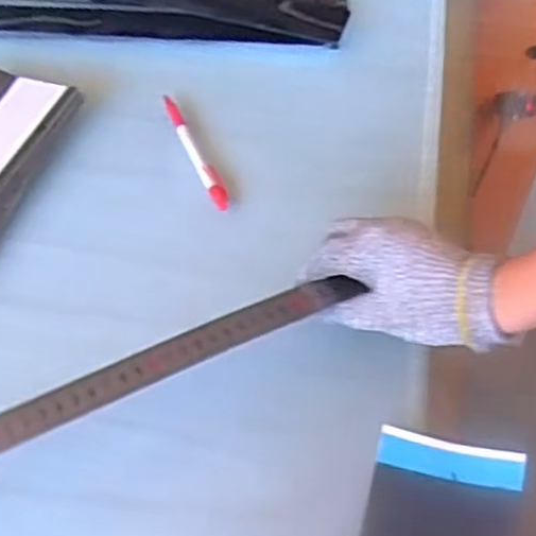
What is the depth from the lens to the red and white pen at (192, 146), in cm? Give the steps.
Opposite edges: (165, 96), (227, 210)
Physical size across the view ~ 10.6 cm
Size in pixels = sqrt((227 - 165)**2 + (210 - 96)**2) = 130 px
Focal length ~ 800 px
Depth = focal length * physical size / size in pixels = 800 * 10.6 / 130 = 65.2 cm
